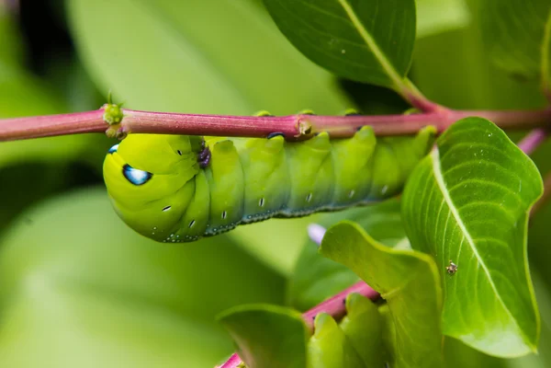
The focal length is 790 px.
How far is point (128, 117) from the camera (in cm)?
14.2
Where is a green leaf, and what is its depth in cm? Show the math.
Pixel: (477, 234)
Edge pixels: (459, 121), (498, 355)
Size in pixels = √((498 − 459)² + (355 − 121)²) = 237 px
Real size ≈ 4.5 cm
Distance from the camera = focal length × real size / size in pixels = 790 × 4.5 / 237 = 15.0 cm
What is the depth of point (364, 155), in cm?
19.1
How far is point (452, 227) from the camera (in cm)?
15.7
